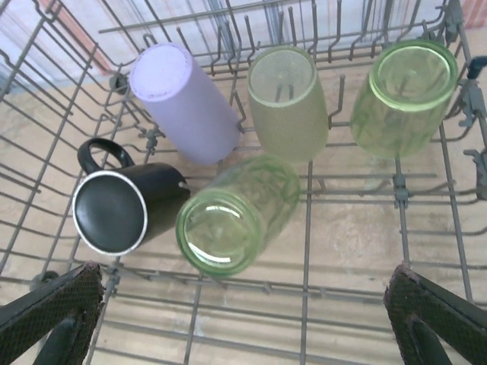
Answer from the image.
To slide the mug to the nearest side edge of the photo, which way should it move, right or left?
left

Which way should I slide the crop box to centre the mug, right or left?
left

